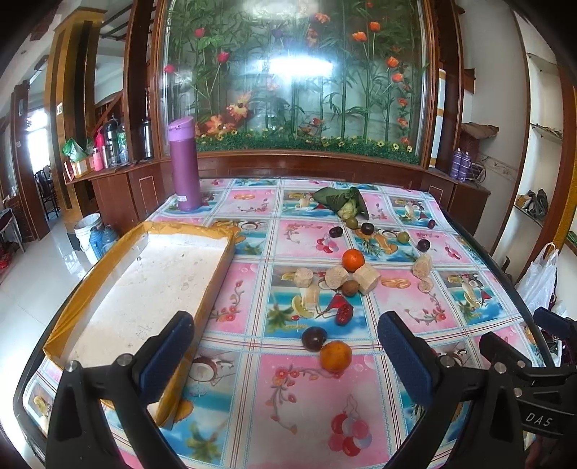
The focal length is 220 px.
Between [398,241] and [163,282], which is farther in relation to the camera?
[398,241]

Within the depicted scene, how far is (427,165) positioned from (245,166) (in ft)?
3.932

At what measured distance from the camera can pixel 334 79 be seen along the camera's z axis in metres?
1.028

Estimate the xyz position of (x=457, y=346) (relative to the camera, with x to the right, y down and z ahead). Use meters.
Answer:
(0.224, 0.126, 0.202)

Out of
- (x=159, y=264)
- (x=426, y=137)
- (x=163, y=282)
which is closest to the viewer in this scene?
(x=163, y=282)

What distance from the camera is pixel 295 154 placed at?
1.216 m

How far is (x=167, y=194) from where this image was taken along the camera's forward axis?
1.372m

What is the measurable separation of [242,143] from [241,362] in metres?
1.307

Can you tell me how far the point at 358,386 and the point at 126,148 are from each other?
5.927ft

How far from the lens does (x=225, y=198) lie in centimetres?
55.1

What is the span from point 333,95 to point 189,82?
3.009 ft

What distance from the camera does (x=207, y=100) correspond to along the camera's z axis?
3.595 feet

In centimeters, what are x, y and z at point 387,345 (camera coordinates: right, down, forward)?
(5.1, 4.8, 9.5)

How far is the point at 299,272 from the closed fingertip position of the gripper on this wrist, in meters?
0.167

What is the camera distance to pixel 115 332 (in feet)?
0.680

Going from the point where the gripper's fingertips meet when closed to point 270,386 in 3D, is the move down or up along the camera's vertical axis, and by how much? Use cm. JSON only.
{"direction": "down", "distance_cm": 9.7}

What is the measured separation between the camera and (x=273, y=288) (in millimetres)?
296

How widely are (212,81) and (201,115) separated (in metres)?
0.241

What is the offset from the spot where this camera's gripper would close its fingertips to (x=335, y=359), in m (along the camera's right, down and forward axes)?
(0.047, 0.069, 0.056)

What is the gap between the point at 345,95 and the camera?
3.555ft

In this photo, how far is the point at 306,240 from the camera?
39.8cm

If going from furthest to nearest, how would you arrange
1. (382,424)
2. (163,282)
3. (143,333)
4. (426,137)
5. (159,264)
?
(426,137) → (159,264) → (163,282) → (143,333) → (382,424)

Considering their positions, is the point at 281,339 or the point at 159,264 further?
the point at 159,264

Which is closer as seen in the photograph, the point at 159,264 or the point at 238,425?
the point at 238,425

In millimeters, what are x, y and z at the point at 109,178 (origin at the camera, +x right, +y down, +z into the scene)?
(-1201, -484, 1110)

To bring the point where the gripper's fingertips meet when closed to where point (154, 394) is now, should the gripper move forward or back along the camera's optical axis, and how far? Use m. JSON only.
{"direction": "back", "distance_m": 0.071}

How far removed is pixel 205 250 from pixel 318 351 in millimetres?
244
